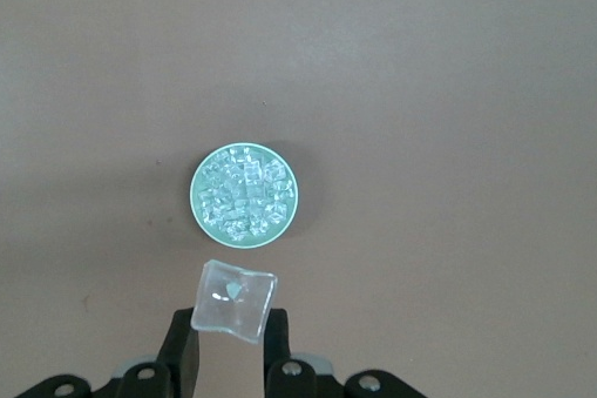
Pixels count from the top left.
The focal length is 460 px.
| the green bowl width, estimated | 136 mm |
| camera proximity the ice cube vs the green bowl | The ice cube |
